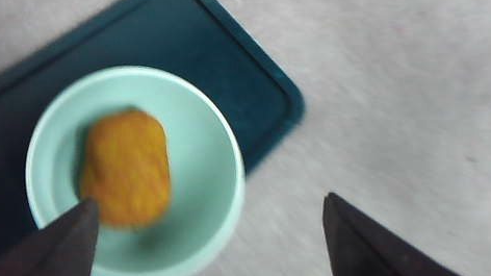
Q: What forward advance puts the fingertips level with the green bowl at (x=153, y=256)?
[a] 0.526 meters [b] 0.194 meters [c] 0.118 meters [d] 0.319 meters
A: c
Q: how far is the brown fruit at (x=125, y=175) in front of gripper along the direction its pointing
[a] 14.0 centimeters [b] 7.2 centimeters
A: a
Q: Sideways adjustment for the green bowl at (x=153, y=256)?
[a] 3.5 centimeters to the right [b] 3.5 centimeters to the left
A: b
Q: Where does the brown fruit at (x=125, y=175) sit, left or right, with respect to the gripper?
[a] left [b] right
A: a
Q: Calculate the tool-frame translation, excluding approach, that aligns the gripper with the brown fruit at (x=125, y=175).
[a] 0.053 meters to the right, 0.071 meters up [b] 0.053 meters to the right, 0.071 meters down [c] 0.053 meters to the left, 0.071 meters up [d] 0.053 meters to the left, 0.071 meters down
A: d
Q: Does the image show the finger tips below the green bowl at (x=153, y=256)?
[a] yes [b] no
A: b
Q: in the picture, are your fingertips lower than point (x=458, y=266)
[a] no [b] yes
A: a
